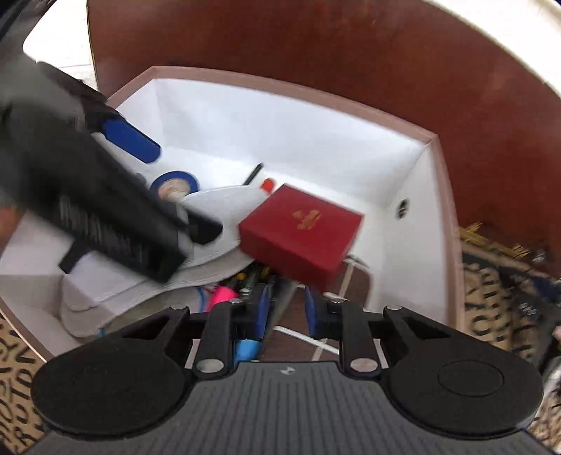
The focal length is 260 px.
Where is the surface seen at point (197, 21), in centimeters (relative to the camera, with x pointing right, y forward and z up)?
(-8.4, 17.8, 19.1)

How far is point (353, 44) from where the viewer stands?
17.4 cm

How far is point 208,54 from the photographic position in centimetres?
20.5

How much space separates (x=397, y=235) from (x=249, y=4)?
0.26 m

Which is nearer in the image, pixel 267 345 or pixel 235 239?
pixel 267 345

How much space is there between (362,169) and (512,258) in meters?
0.30

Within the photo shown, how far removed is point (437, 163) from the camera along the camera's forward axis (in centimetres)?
19.4

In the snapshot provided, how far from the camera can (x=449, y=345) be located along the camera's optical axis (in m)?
0.06

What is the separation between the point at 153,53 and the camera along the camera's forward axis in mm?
207

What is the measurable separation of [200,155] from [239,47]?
0.15m

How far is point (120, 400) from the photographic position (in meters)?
0.04

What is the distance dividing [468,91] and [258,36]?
0.635 ft

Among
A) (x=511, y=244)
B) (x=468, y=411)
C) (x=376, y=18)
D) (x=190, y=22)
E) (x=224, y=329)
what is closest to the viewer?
(x=468, y=411)

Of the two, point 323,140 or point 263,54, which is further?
point 323,140

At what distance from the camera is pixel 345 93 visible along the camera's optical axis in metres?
0.21

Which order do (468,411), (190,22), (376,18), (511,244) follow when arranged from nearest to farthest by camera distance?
1. (468,411)
2. (376,18)
3. (190,22)
4. (511,244)

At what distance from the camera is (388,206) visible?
0.946 ft

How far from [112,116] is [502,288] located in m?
0.46

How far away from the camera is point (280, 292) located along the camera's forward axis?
216 millimetres

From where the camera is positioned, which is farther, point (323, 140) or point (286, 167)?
point (286, 167)

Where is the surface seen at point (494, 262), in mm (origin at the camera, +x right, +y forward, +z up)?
(295, 287, -51)

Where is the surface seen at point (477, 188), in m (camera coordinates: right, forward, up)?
(0.220, 0.244, 0.044)

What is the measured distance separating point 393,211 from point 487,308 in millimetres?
182
